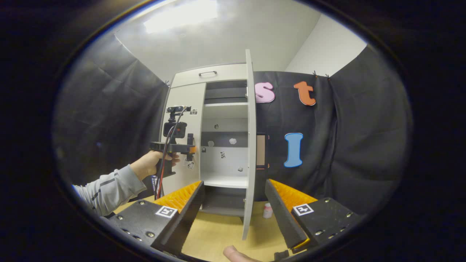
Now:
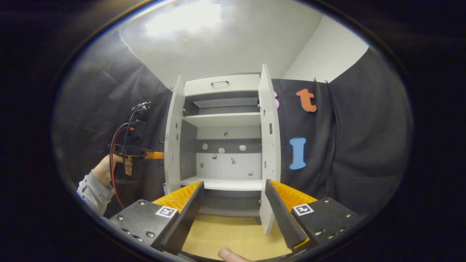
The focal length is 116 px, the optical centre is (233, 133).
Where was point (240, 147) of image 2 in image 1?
[230, 140]
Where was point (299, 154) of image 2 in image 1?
[295, 150]
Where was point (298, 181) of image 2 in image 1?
[294, 179]
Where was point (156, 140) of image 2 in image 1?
[149, 133]
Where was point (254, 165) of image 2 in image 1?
[244, 160]
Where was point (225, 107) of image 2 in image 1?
[216, 99]
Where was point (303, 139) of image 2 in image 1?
[300, 135]
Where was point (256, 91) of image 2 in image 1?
[245, 81]
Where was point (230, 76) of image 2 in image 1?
[219, 66]
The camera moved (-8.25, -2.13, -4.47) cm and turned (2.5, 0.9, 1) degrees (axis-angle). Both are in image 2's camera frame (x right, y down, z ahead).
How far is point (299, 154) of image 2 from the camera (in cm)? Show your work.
Match in image 1: (295, 150)
Lens distortion: too large to triangulate
Estimated depth ~ 85.8 cm
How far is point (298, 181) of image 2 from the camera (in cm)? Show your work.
Match in image 1: (294, 179)
Lens distortion: too large to triangulate
Estimated depth ~ 82.6 cm
